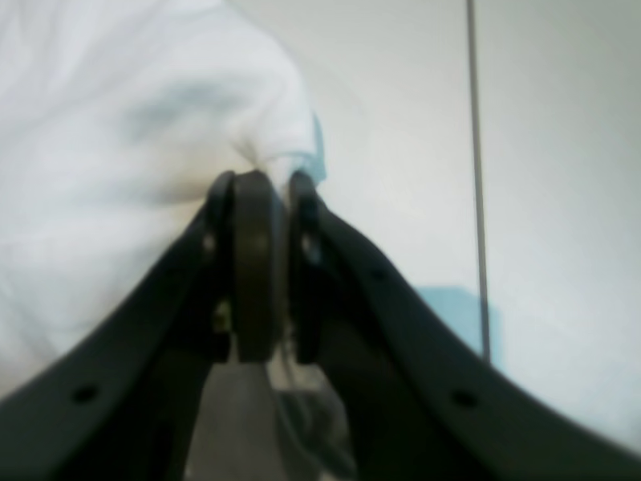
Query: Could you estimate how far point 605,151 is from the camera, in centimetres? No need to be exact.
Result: It's about 11 centimetres away.
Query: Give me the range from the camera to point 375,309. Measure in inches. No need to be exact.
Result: Around 3 inches.
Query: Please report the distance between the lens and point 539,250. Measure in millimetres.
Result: Maybe 109 millimetres.
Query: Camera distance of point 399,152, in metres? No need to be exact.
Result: That's 0.12 metres.
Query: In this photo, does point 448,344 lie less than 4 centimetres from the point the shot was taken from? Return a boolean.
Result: False
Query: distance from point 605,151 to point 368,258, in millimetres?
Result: The distance is about 63 millimetres.
